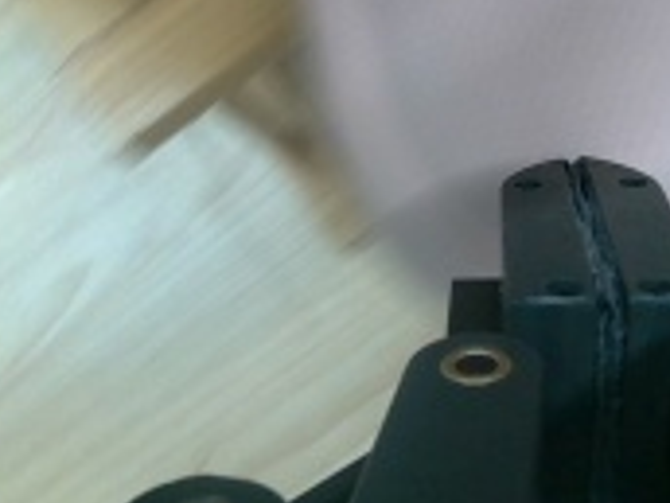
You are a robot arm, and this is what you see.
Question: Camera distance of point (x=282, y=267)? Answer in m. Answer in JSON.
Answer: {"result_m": 0.357}

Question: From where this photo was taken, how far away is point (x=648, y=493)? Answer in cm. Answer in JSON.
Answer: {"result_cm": 8.6}

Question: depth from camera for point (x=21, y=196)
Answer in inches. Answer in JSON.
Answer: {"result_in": 15.1}

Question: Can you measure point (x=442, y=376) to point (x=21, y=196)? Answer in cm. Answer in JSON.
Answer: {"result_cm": 33.5}

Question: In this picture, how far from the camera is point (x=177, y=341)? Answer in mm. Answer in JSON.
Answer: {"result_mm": 364}

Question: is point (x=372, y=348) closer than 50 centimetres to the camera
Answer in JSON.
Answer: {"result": true}

